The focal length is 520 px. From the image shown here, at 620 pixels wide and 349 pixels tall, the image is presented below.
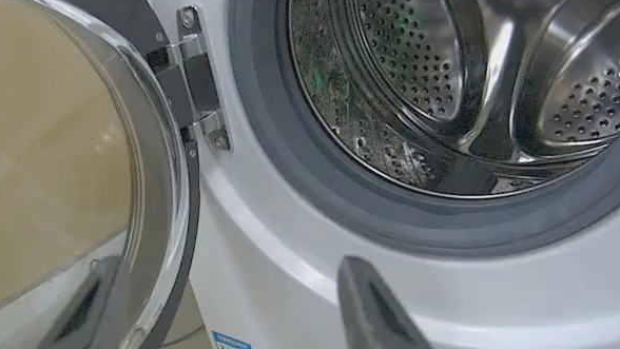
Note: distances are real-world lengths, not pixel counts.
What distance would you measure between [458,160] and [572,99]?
15.9cm

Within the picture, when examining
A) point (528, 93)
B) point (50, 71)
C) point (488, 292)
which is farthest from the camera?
point (528, 93)

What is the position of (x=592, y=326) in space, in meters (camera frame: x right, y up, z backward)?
(0.209, -0.114, -0.408)

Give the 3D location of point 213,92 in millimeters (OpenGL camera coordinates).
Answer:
(-94, 79, -504)

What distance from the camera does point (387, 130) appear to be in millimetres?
819

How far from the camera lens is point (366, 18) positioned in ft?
2.706

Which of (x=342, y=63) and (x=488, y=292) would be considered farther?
(x=342, y=63)

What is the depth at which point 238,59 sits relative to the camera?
0.478 meters

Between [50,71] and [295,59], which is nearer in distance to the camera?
[50,71]

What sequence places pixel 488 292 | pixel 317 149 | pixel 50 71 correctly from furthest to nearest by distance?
pixel 317 149
pixel 488 292
pixel 50 71

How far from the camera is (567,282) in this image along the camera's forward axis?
411 millimetres

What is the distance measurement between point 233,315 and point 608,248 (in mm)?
401

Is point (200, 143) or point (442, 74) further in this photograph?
point (442, 74)

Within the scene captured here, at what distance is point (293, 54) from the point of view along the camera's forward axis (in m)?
0.511

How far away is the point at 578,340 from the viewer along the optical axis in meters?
0.409

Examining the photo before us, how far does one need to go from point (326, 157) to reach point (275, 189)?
0.058m

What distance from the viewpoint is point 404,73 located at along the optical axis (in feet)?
2.698

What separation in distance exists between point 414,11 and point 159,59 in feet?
1.424

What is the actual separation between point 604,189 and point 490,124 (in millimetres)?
426

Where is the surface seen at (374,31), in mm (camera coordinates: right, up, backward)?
(91, 209, -824)

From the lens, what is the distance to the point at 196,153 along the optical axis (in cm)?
49.2

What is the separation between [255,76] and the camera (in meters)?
0.479

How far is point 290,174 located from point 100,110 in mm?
187
